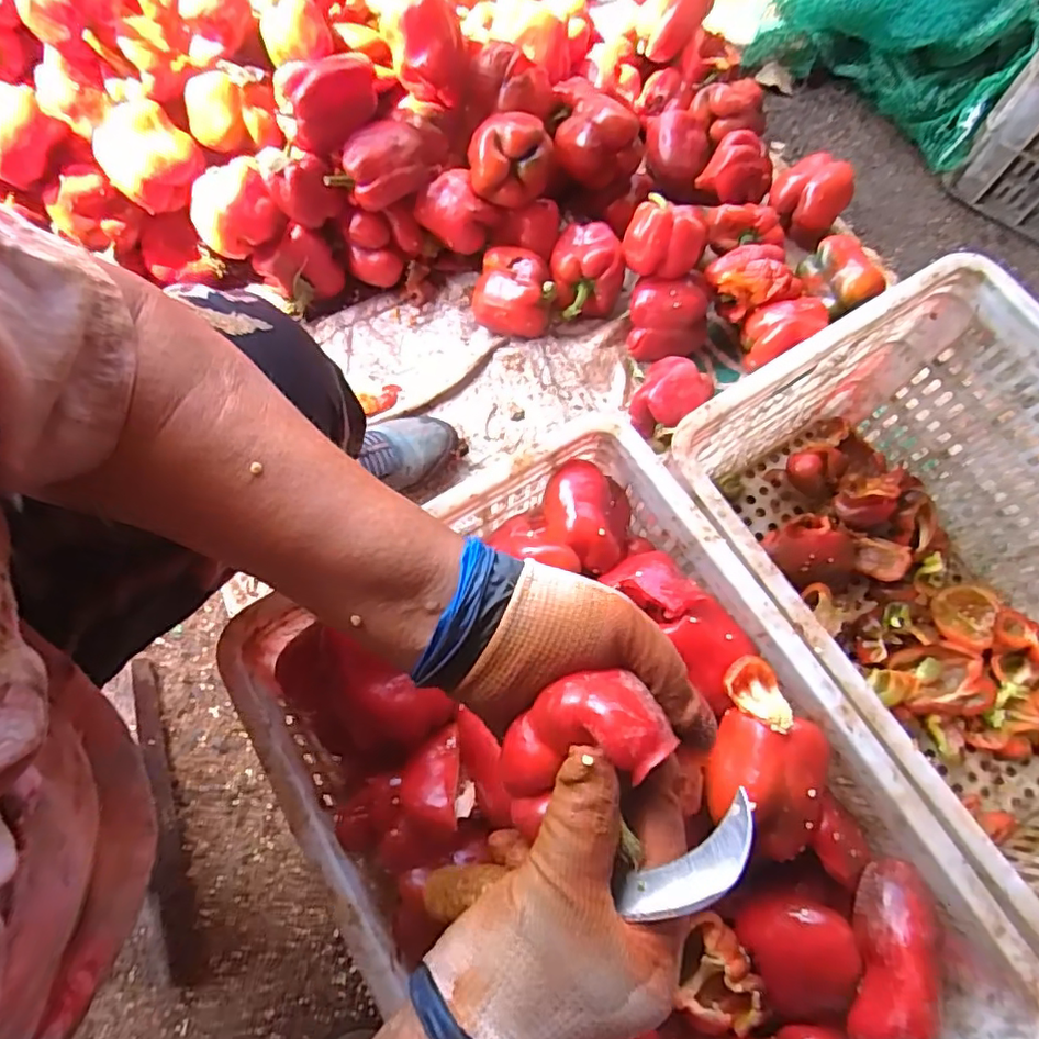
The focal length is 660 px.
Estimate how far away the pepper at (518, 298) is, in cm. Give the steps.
Endpoints: (511, 246), (511, 337)
Real size ≈ 11.7 cm
Size in the image = 337 − 246 = 91 px
Depth = focal length × real size ÷ size in the image = 660 × 11.7 ÷ 91 = 84.9 cm
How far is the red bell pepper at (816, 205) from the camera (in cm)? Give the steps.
Endpoints: (844, 160), (789, 237)
Real size ≈ 12.9 cm
Size in the image = √((844 − 789)² + (237 − 160)²) = 95 px
Depth = focal length × real size ÷ size in the image = 660 × 12.9 ÷ 95 = 89.6 cm
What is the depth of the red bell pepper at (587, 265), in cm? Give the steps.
Endpoints: (587, 222), (587, 318)
Real size ≈ 12.4 cm
Size in the image = 318 − 222 = 96 px
Depth = focal length × real size ÷ size in the image = 660 × 12.4 ÷ 96 = 85.2 cm
